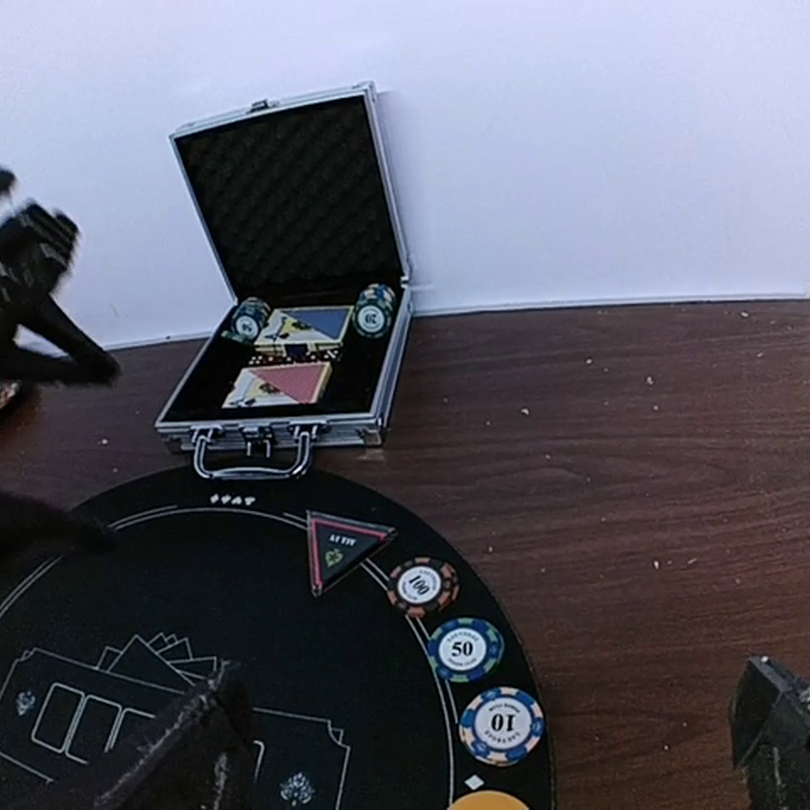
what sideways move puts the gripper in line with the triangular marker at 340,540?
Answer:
Left by 10 cm
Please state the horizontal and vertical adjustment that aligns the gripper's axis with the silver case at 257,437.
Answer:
Left by 19 cm, down by 12 cm
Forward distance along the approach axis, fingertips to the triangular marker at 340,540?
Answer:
~24 cm
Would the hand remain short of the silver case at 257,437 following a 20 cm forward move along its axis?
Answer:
Yes
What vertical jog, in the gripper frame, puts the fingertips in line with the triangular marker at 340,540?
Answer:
Down by 15 cm
